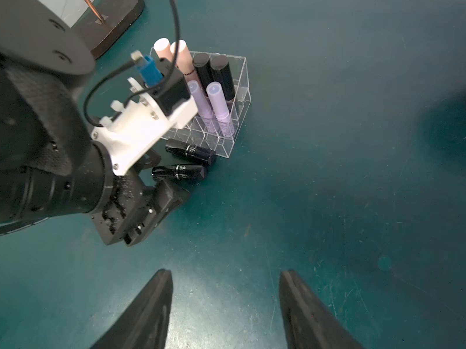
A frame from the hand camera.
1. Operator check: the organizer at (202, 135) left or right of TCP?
left
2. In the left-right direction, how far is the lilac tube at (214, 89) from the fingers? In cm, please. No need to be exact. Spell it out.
one centimetre left
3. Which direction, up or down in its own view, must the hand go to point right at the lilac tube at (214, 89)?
up
